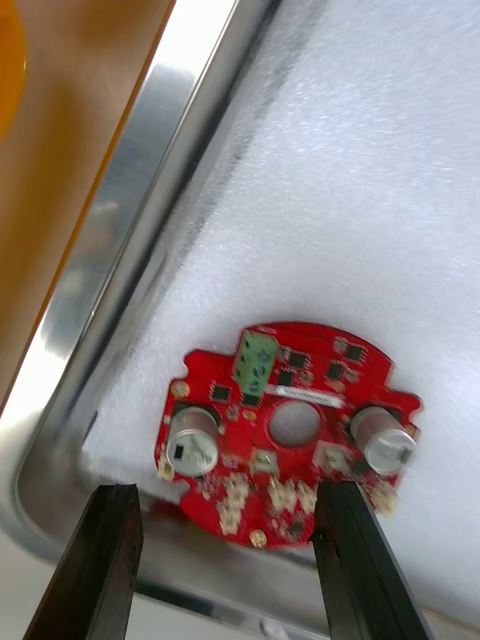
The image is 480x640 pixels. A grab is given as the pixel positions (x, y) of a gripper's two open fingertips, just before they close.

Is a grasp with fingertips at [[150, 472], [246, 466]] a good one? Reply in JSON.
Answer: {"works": false, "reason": "slips"}

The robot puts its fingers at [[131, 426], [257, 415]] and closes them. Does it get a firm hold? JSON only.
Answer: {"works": true}

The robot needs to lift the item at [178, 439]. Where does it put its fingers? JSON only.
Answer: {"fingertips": [[138, 426], [251, 432]]}

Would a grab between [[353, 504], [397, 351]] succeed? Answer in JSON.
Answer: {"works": true}

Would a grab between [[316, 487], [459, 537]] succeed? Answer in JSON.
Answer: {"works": false, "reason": "misses"}

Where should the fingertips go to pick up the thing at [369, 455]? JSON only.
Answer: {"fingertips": [[329, 462], [423, 401]]}

